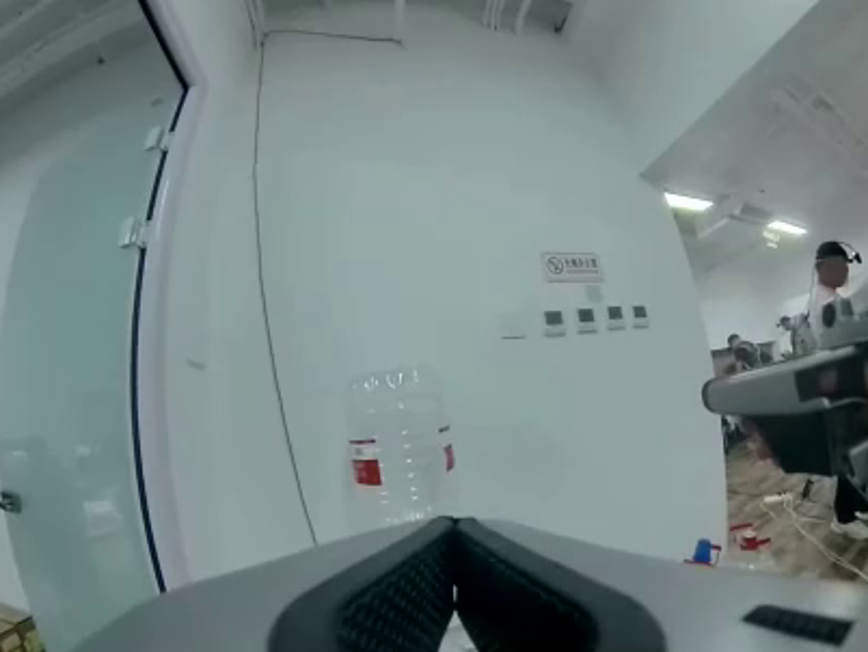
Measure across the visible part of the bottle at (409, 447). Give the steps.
Real span: about 23.0 cm
Opposite edges: (346, 451), (450, 446)
Apparent span = sqrt((450 - 346)^2 + (451 - 446)^2) = 104 px
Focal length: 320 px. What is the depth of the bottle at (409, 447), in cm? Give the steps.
Distance from the camera = focal length * real span / apparent span = 320 * 23.0 / 104 = 70.8 cm
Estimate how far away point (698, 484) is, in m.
1.111
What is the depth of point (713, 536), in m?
1.088
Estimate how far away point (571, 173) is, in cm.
123.6
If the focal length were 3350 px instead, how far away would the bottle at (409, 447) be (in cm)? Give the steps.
Distance from the camera = focal length * real span / apparent span = 3350 * 23.0 / 104 = 740.9 cm
